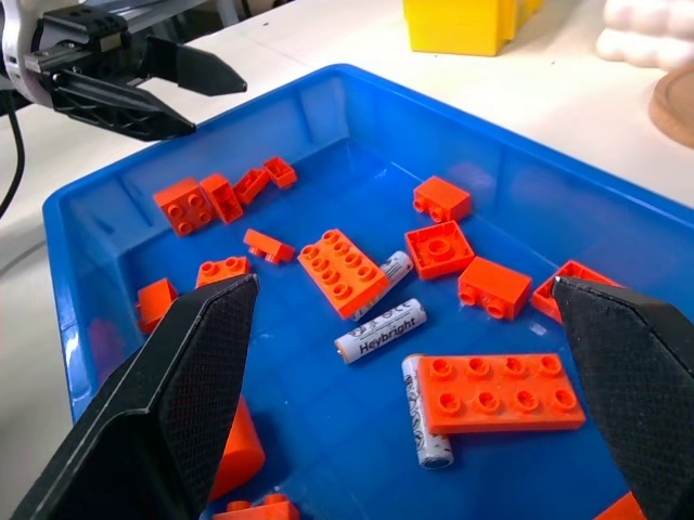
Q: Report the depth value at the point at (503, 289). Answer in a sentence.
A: I'd estimate 209 mm.
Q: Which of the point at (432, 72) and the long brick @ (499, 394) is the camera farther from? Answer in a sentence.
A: The point at (432, 72) is the farther one.
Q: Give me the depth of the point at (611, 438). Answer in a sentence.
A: The depth is 79 mm.
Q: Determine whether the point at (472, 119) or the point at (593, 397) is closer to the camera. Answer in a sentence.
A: Pretty sure it's the point at (593, 397).
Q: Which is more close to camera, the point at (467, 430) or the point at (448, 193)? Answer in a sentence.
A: It's the point at (467, 430).
